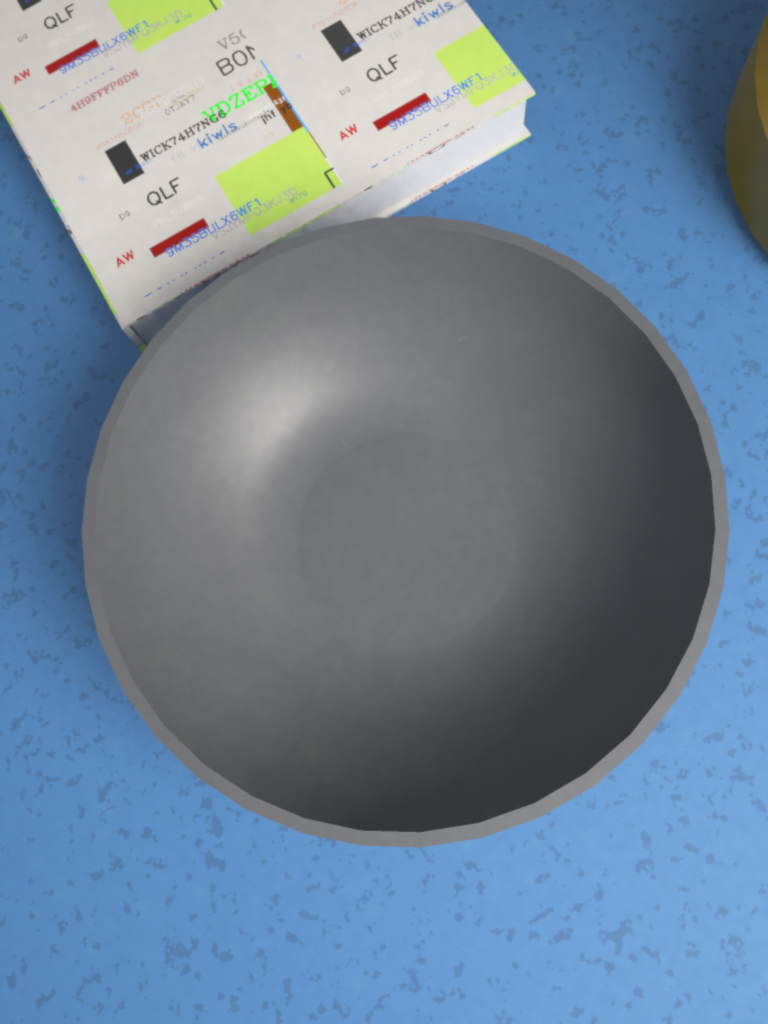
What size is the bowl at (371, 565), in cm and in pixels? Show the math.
Physical size ≈ 14.8 cm
Endpoints: (179, 758), (632, 305)
Size in pixels = √((632 − 179)² + (758 − 305)²) = 641 px
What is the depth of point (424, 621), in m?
0.229
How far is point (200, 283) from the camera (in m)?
0.242
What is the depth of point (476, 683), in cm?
22.1
